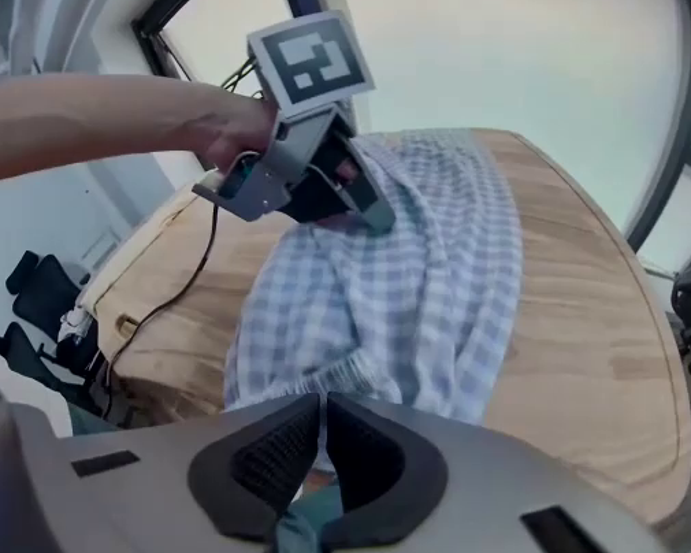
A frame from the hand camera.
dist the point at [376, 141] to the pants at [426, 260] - 442 mm
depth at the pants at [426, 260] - 184 mm
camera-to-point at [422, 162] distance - 324 mm
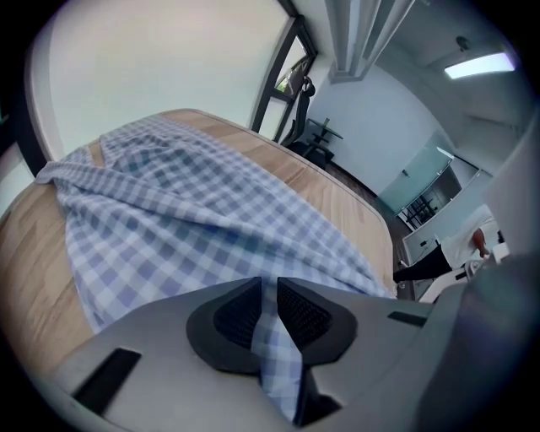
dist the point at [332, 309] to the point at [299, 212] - 138 mm
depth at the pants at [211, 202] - 137 mm
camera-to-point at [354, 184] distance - 2683 mm
